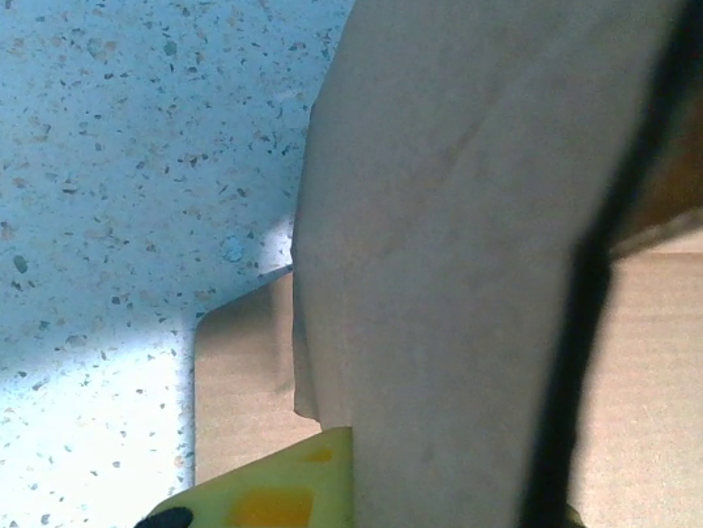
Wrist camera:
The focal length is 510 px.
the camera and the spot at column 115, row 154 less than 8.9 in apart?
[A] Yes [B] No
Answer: A
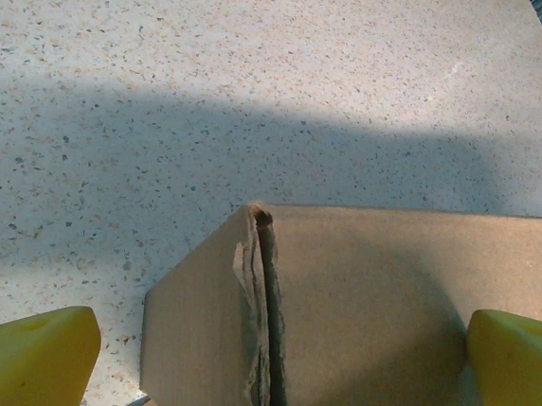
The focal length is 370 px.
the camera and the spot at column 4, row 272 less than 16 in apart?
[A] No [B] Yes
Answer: B
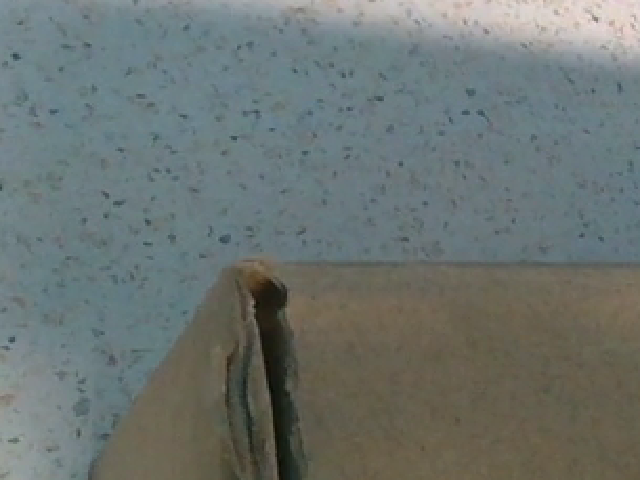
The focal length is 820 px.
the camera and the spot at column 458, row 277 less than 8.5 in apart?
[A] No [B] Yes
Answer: B
